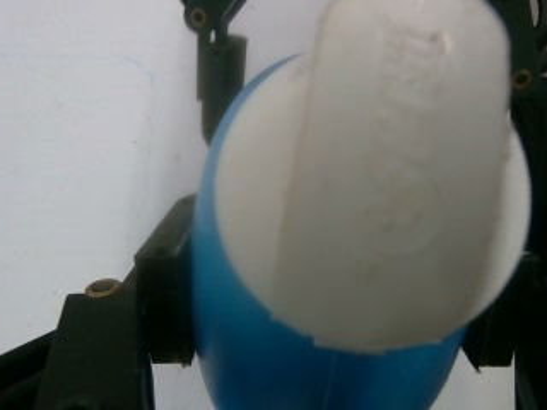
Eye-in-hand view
What's the depth to the white cap seen at [380, 171]? [meters]
0.061m
Between pixel [474, 386] and pixel [310, 135], which is further from where the shot was taken?
pixel [474, 386]
How far off is pixel [272, 296] from whoever took this picture? [meters]
0.070m
please estimate depth for pixel [383, 292]
[meters]
0.067m
